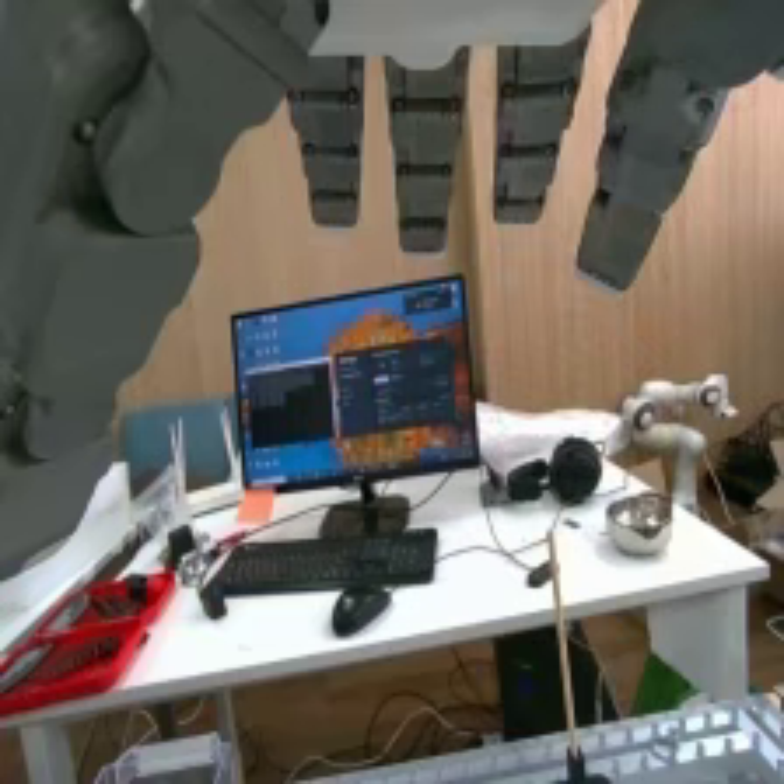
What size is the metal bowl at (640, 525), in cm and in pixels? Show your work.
Physical size ≈ 10.5 cm
Edge pixels: (607, 525), (670, 525)
Size in pixels = 670 − 607 = 63 px
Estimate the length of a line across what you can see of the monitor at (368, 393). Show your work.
Physical size ≈ 53.4 cm
Edge pixels: (241, 404), (471, 385)
Size in pixels = √((471 − 241)² + (404 − 385)²) = 231 px
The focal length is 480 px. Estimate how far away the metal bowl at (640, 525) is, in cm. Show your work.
Depth = focal length × physical size / size in pixels = 480 × 10.5 / 63 = 80.0 cm
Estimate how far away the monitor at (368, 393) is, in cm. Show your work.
Depth = focal length × physical size / size in pixels = 480 × 53.4 / 231 = 111.0 cm
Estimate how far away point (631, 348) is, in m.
2.725
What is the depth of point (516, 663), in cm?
108.6
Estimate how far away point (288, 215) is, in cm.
268.8
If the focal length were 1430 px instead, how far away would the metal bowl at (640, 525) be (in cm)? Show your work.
Depth = focal length × physical size / size in pixels = 1430 × 10.5 / 63 = 238.3 cm
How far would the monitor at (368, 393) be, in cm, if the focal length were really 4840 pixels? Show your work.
Depth = focal length × physical size / size in pixels = 4840 × 53.4 / 231 = 1118.9 cm
